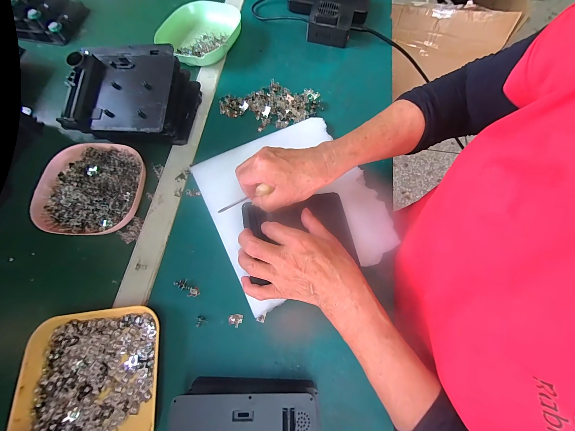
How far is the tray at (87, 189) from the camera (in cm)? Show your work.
Opposite edges: (34, 189), (143, 189)
True size ~ 15.3 cm
Apparent size = 143 - 34 = 109 px
Focal length ~ 240 px
Depth = focal length * true size / apparent size = 240 * 15.3 / 109 = 33.7 cm
